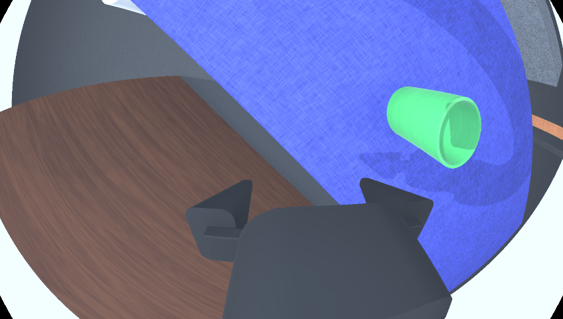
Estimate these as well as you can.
Prompt: So if I just push forward from here, do I pass within 4 centimeters of the spot at [313, 129]? Format: JSON
Response: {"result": true}

Prompt: How much more forward travel do the fingers need to be level with the mug at [427, 118] (cm)? Format: JSON
Response: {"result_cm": 3.3}

Prompt: tool tip to the spot at [406, 12], distance please
(in cm) Format: JSON
Response: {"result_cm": 24.2}

Prompt: Is the gripper going to be short of the spot at [381, 111] even after moving 20 centimeters in the direction it points? Format: JSON
Response: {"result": false}

Prompt: how much to move the arm left or right and up or down so it lines up with the mug at [427, 118]
(in cm) Format: JSON Use signs: + is right and down.
Response: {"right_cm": 10.9, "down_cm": -4.0}

Prompt: pointing at the spot at [381, 111]: required horizontal and vertical move
(in cm) Format: JSON Count right and down as positive.
Response: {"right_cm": 10.4, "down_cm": -2.9}

Prompt: What is the depth value of the spot at [313, 129] (cm)? Format: JSON
Response: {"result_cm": 22.3}

